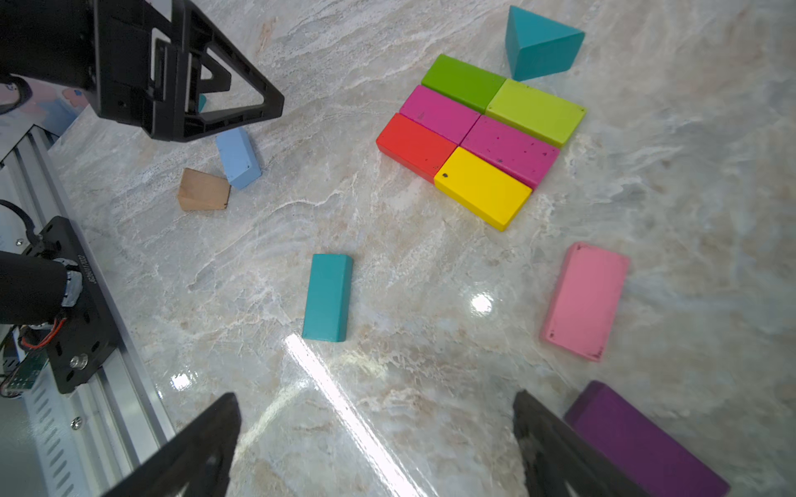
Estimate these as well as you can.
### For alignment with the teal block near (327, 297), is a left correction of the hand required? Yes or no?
Yes.

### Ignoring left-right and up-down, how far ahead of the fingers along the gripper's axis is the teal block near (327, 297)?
Approx. 4.3 inches.

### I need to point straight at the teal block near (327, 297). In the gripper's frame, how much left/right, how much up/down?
Left by 1.6 inches; down by 1.4 inches.

